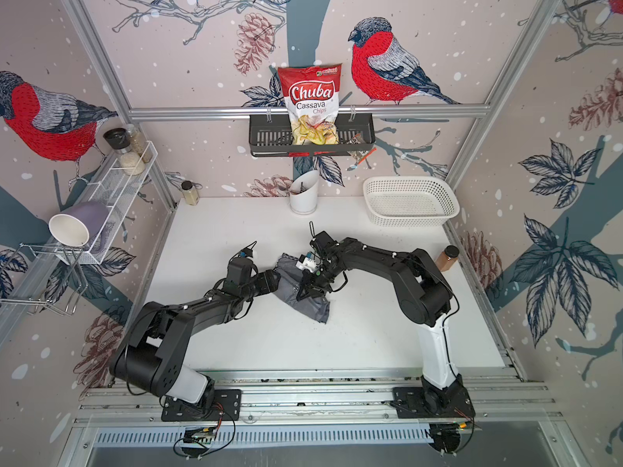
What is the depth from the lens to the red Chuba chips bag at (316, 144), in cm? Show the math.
Opposite edges: (294, 144), (338, 143)
Actual span: about 14.1 cm
Span in the image = sqrt((338 - 294)^2 + (144 - 143)^2) = 44 px
Focal length: about 280 px
Depth = focal length * actual span / span in the image = 280 * 14.1 / 44 = 89.7 cm
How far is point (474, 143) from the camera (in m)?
1.028
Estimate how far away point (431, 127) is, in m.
1.042
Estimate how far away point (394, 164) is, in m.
1.176
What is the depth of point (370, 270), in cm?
66.8
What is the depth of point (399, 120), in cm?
102.1
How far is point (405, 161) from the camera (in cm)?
116.6
